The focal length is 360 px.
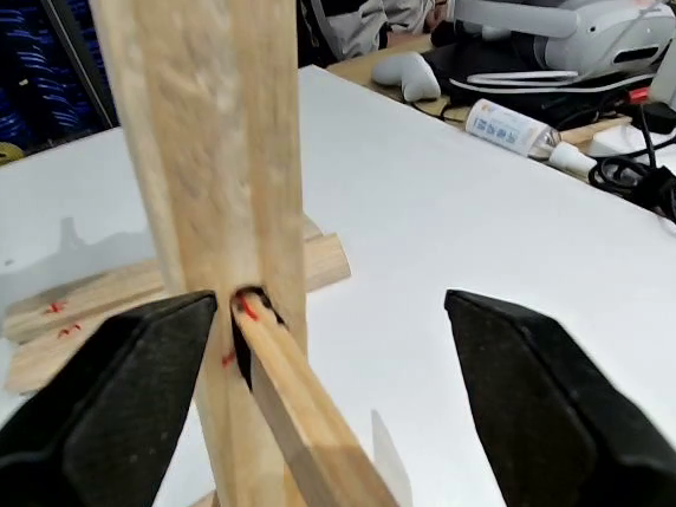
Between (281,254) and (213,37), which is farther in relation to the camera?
(281,254)

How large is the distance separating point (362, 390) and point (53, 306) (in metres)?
0.224

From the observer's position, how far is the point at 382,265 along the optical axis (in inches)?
11.55

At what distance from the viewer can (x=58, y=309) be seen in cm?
24.7

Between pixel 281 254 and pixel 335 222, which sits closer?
pixel 281 254

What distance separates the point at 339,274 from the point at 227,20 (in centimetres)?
20.4

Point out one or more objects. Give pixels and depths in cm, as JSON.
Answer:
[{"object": "thin crossbar", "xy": [306, 434], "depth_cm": 7.4}]

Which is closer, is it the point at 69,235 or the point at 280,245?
the point at 280,245

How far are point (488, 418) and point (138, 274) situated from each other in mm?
269

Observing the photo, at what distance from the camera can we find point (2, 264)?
316 millimetres

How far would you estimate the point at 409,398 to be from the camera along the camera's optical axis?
0.667 feet

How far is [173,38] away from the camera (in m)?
0.081

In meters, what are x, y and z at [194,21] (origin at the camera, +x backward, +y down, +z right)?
(-0.081, -0.050, -0.031)

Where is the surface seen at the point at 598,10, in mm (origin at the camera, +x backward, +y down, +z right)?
(-413, -266, 286)

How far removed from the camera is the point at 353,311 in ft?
0.850

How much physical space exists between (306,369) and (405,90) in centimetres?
51.0

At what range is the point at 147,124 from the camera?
3.40 inches

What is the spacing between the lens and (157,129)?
0.286 feet
